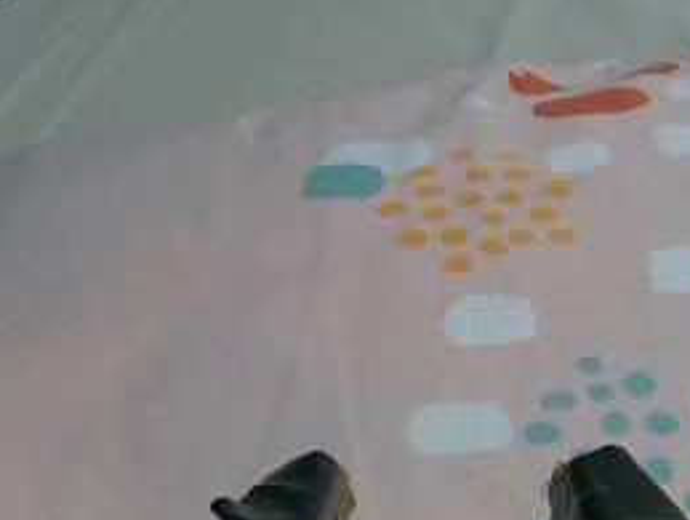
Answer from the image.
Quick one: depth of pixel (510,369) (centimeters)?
I'd estimate 27.5 cm.

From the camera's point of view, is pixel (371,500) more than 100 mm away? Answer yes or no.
Yes.

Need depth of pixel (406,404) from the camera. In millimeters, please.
It's 272 mm away.

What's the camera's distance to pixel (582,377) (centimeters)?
Around 27.1 cm.

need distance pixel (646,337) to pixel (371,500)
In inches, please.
It comes to 3.2 in.

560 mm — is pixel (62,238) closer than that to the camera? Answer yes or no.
Yes.

